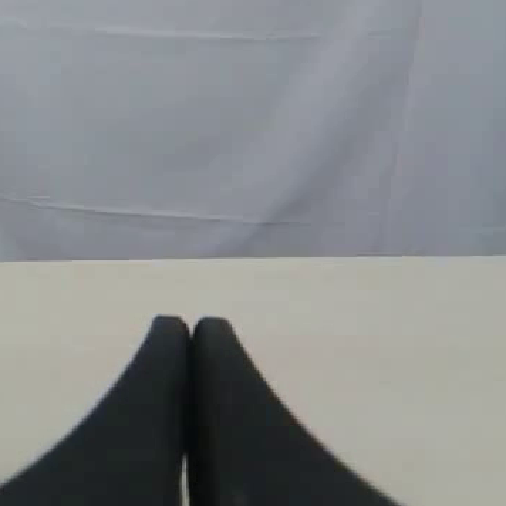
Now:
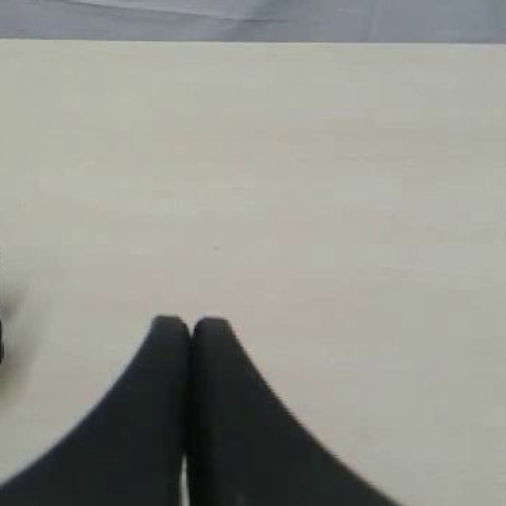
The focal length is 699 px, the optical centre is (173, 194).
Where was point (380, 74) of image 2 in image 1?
[394, 291]
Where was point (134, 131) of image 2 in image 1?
hidden
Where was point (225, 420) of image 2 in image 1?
on the gripper
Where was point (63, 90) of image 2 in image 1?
[90, 315]
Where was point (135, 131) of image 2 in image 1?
hidden
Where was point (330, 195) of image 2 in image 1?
[356, 427]
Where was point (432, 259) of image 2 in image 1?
[467, 501]
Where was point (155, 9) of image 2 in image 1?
[176, 216]
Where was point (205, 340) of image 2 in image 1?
on the gripper
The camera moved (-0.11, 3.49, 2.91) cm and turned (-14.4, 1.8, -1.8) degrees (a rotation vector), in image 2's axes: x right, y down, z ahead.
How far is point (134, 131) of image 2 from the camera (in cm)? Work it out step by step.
Match in image 1: hidden, so can't triangulate
Depth ≈ 52.3 cm
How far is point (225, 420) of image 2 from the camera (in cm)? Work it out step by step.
Match in image 1: it moves with the camera, so can't triangulate
Depth ≈ 8.3 cm
